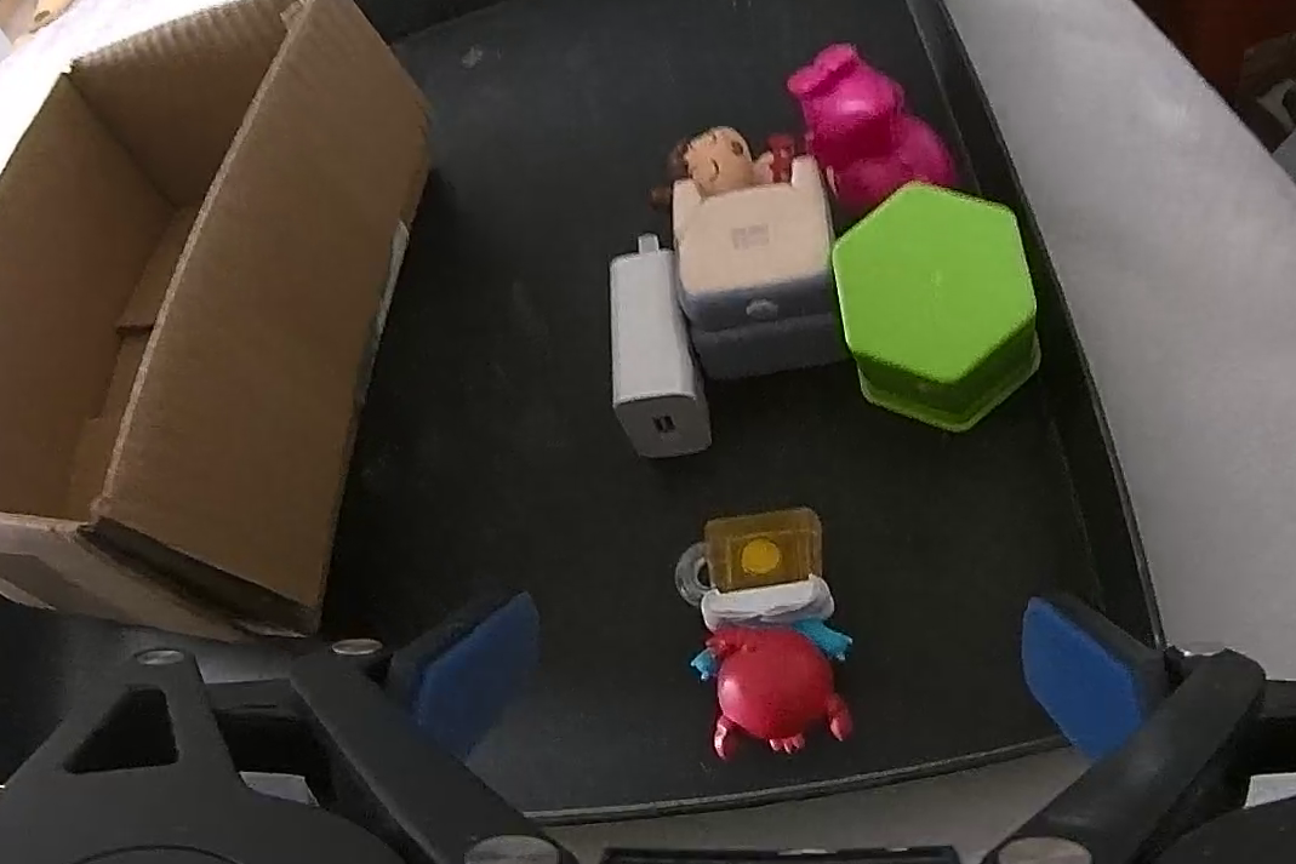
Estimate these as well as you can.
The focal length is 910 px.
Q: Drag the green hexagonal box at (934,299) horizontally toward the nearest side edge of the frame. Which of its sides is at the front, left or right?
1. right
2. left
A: 1. right
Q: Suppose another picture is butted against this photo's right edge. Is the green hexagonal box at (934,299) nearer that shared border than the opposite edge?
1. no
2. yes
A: 2. yes
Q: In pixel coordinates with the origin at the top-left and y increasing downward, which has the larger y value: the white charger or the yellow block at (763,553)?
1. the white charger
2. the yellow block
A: 2. the yellow block
